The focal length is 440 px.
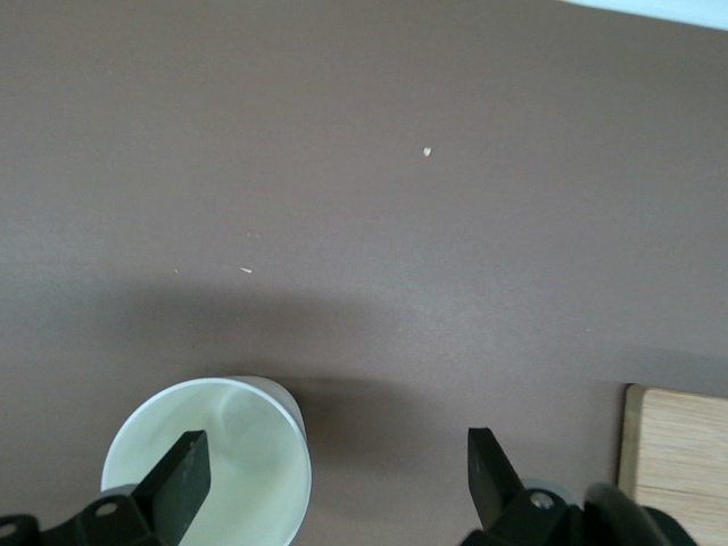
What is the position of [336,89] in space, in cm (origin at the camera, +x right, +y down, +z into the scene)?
(-1.8, -11.1, 26.3)

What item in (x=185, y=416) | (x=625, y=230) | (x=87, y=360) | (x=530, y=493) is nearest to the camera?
(x=530, y=493)

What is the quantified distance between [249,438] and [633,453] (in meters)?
0.211

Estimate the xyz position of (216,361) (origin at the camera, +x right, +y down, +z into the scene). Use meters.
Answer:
(-0.083, 0.048, 0.243)

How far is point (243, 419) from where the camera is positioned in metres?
0.239

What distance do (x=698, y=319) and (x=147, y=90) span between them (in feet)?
1.162

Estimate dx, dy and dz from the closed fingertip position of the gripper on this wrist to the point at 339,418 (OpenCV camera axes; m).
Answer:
(-0.004, 0.020, 0.080)

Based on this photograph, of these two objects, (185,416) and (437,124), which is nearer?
(185,416)

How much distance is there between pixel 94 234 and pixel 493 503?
24.2 centimetres

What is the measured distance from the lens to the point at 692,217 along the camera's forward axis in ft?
0.877

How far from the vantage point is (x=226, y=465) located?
9.17 inches

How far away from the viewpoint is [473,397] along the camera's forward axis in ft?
0.816

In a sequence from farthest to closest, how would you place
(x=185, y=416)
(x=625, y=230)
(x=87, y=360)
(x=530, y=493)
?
(x=625, y=230) → (x=87, y=360) → (x=185, y=416) → (x=530, y=493)

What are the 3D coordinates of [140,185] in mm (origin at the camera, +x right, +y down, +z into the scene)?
(-129, -51, 250)

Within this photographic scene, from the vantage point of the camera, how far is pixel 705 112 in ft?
0.902

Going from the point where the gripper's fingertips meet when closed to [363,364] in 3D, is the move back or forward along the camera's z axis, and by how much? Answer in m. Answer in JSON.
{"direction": "forward", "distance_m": 0.083}

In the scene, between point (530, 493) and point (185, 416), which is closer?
point (530, 493)

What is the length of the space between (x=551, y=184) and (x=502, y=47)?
0.092 m

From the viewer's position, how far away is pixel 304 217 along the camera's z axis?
0.832 ft

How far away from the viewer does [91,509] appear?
0.102m

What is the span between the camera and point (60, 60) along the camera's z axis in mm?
255

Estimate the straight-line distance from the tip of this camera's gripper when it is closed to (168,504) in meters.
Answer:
0.062

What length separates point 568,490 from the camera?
0.246m

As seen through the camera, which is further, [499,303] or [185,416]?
[499,303]

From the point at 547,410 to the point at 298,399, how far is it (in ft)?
0.464

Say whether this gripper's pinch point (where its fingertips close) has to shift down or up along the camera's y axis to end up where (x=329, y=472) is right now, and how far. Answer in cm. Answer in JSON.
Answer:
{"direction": "down", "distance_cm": 4.9}

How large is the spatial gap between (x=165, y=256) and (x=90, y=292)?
0.045 m
